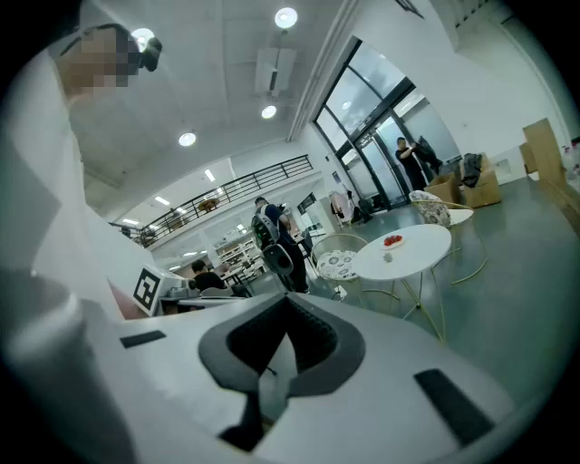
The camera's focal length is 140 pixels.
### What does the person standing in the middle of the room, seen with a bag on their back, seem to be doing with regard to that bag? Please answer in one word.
Carrying

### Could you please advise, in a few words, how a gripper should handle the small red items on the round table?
Grip gently, without squeezing.

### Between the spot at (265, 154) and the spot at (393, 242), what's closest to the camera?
the spot at (393, 242)

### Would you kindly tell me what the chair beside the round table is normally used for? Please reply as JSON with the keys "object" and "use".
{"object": "chair", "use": "sitting"}

